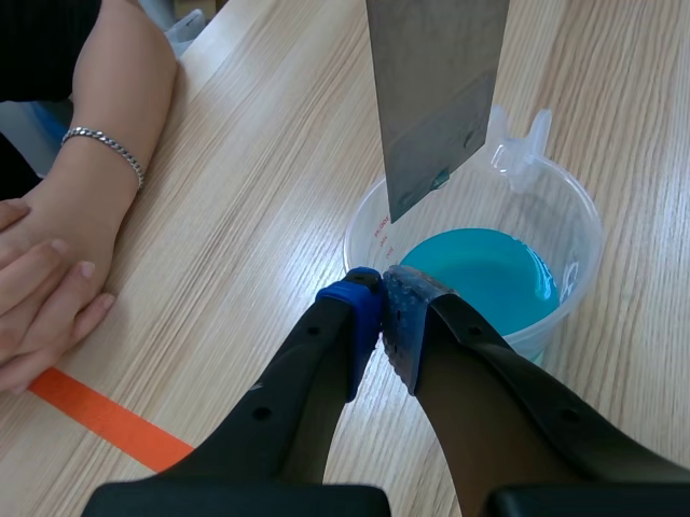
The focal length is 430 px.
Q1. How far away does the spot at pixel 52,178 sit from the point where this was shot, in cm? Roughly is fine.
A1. 31 centimetres

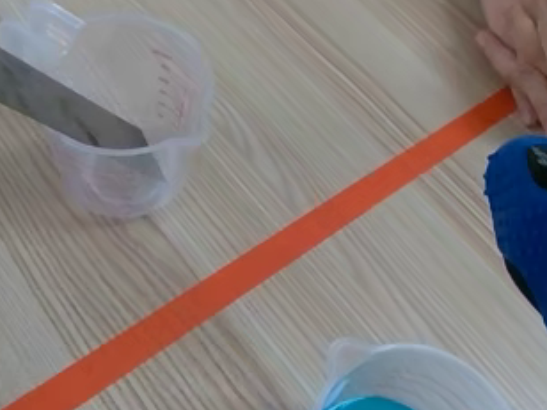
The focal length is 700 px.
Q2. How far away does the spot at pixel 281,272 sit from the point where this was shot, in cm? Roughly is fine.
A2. 41 centimetres

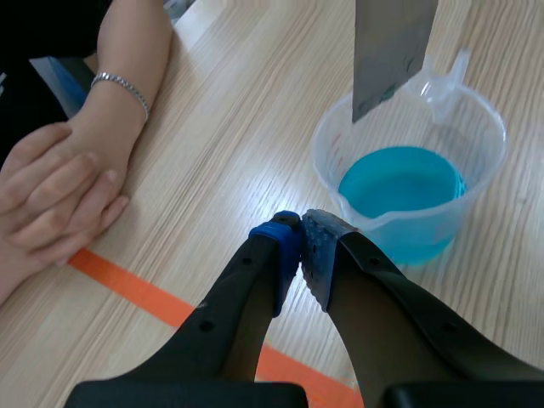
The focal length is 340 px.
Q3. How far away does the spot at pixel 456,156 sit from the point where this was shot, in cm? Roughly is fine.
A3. 21 centimetres

